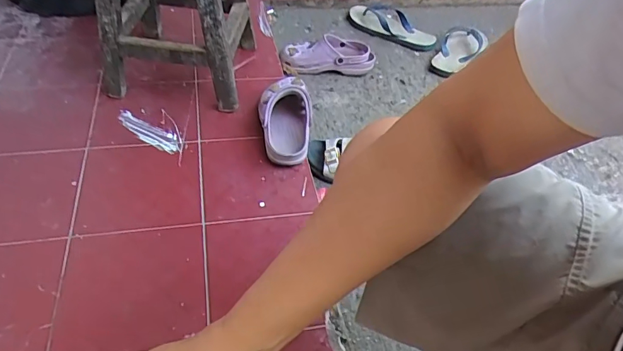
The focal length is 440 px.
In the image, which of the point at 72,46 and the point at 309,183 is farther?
the point at 72,46

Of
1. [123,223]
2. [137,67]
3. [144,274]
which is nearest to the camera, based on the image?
[144,274]

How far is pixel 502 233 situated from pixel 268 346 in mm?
206

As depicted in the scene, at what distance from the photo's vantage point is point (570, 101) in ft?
0.80

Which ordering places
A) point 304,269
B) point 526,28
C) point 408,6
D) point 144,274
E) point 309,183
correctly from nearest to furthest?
point 526,28 → point 304,269 → point 144,274 → point 309,183 → point 408,6

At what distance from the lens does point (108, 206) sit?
766 millimetres

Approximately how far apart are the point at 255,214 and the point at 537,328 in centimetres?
49.8

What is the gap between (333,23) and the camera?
139.7cm

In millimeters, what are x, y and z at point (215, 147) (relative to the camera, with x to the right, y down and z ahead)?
(-191, -56, 880)

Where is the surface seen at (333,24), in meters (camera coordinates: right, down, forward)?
(0.070, -0.473, 1.390)

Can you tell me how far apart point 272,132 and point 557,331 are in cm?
59.5

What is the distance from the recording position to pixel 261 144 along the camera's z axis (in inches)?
35.00

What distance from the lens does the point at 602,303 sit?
338mm

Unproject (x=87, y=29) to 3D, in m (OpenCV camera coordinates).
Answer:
(-0.614, -0.398, 1.210)

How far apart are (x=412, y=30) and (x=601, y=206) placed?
3.372ft

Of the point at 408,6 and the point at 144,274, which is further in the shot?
the point at 408,6

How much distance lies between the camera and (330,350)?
60.9 centimetres

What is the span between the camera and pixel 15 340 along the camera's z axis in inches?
23.12

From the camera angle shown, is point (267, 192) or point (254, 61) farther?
point (254, 61)

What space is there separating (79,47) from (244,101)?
50.7 centimetres

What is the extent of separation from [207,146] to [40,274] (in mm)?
360

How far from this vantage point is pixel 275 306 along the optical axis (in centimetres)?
33.7

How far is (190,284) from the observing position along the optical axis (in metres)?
0.66
